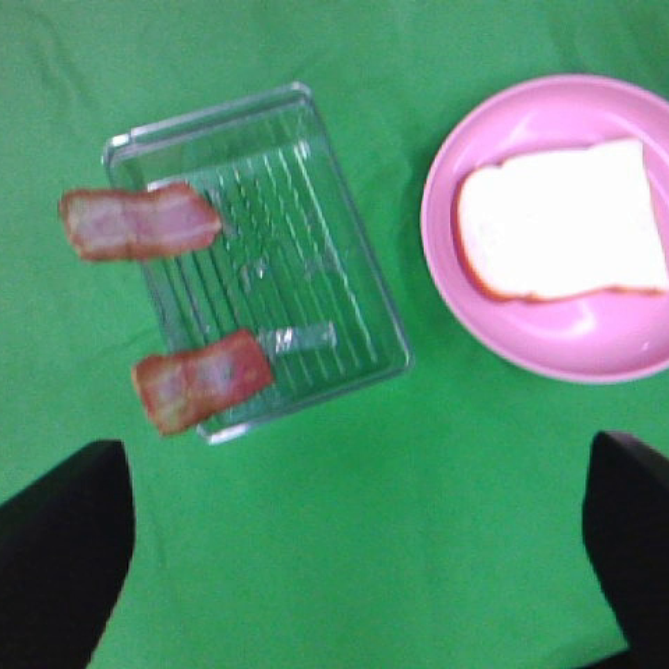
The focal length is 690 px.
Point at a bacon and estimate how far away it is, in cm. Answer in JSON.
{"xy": [113, 223], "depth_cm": 38.4}
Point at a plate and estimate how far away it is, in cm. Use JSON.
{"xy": [600, 337], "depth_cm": 45.6}
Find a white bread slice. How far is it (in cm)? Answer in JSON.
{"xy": [556, 223], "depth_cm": 44.6}
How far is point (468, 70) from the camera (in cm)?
49.0
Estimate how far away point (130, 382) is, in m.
0.439
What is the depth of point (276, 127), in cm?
45.0
